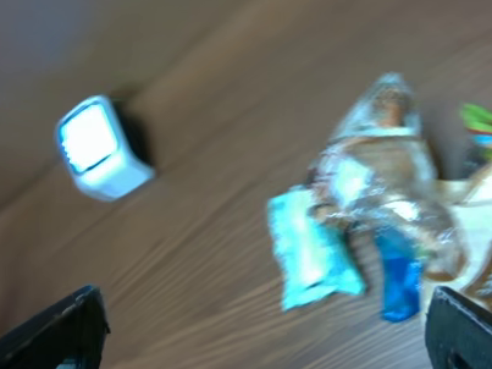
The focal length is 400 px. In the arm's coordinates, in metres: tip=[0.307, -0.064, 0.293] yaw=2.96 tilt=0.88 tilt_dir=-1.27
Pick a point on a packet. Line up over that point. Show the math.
Packet: at (309, 248)
Going straight down, the gripper lands at: (437, 299)
Offset right in the image ≈ -0.103 m
Offset up in the image ≈ 0.046 m
Image right, in the arm's axes = (cos(yaw), sin(yaw)) = (cos(2.96), sin(2.96)) = (-0.984, 0.181)
Image up, in the arm's axes = (-sin(yaw), cos(yaw)) = (-0.181, -0.984)
Move = offset right × image right + offset up × image up = -0.103 × (-0.984, 0.181) + 0.046 × (-0.181, -0.984) = (0.093, -0.064) m
New position = tip + move = (0.307, -0.064) + (0.093, -0.064) = (0.400, -0.128) m
Length of the move = √(0.093² + (-0.064)²) = 0.113 m
Lined up before the move (within 0.02 m)? 0.113 ≥ 0.02, so no
